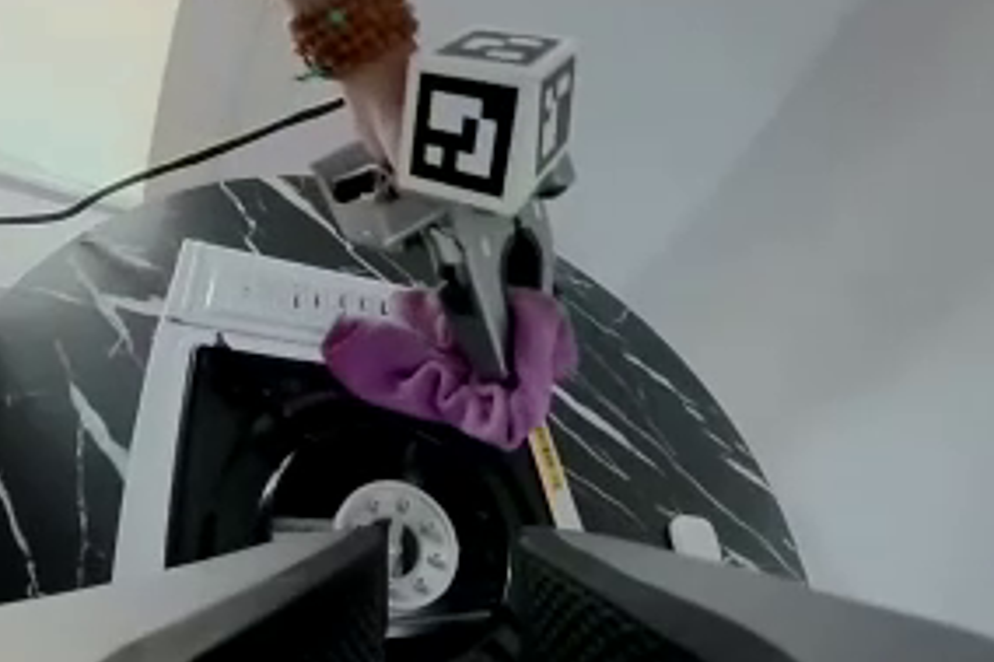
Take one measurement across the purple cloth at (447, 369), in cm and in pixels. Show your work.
Actual size ≈ 14.6 cm
Opposite edges: (330, 369), (572, 369)
Size in the image = 572 - 330 = 242 px
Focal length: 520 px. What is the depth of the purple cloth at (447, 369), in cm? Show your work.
Depth = focal length × actual size / size in the image = 520 × 14.6 / 242 = 31.4 cm
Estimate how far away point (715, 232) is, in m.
1.05
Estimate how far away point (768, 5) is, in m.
0.81
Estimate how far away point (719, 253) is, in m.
1.03
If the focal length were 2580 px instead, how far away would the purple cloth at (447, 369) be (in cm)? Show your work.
Depth = focal length × actual size / size in the image = 2580 × 14.6 / 242 = 155.7 cm
